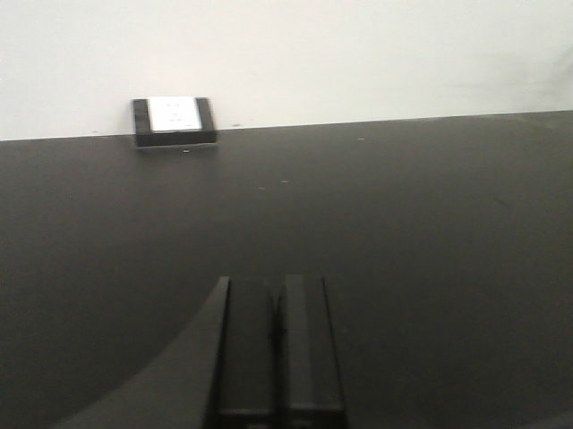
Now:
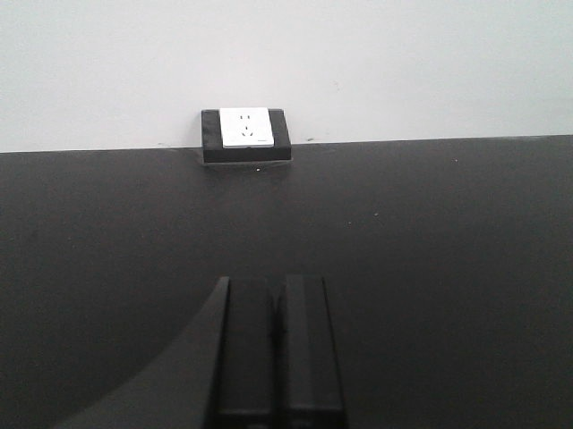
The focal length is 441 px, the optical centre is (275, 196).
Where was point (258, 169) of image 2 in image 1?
[187, 151]
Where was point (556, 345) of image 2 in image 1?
[407, 262]
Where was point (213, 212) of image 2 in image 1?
[143, 185]
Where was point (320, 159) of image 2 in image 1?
[243, 141]
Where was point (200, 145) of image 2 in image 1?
[132, 131]
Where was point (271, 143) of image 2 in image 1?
[199, 128]
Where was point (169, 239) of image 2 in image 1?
[103, 207]
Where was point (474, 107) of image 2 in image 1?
[377, 94]
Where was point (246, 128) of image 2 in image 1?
[175, 114]
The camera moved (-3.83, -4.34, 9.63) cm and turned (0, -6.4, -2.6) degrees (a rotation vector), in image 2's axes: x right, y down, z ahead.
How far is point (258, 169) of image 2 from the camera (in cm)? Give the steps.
Same point in image 1: (187, 151)
Lens distortion: small
Corrected for the turn = (187, 151) rotated by (0, 6.4, 2.6) degrees = (239, 149)
Shift in y = 149 - 169 = -20 px
Pixels from centre = 149 - 196 = -47 px
Depth = (focal length * move down - pixels from centre * move ahead) / shift = (441 * (-4.34) - (-47) * 9.63) / (-20) = (-1913.94 - (-452.61)) / (-20) = -1461.33 / (-20) = 73.1 cm
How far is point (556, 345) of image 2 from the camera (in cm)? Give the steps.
Same point in image 1: (407, 262)
Lens distortion: small
Corrected for the turn = (407, 262) rotated by (0, 6.4, 2.6) degrees = (459, 272)
Shift in x = 459 - 556 = -97 px
Pixels from centre = 459 - 275 = 184 px
Depth = (focal length * move right - pixels from centre * move ahead) / shift = (441 * (-3.83) - 184 * 9.63) / (-97) = (-1689.03 - 1771.92) / (-97) = -3460.95 / (-97) = 35.7 cm
